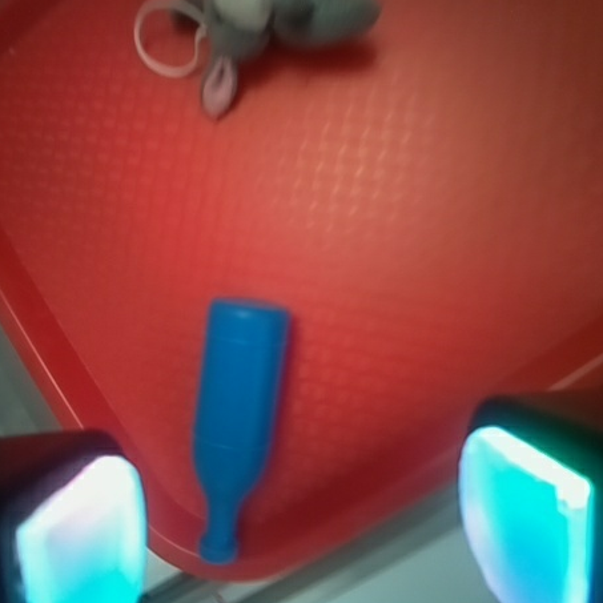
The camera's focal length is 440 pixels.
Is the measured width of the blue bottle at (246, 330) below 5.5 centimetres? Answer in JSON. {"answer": true}
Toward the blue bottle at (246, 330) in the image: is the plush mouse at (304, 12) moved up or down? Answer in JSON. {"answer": "down"}
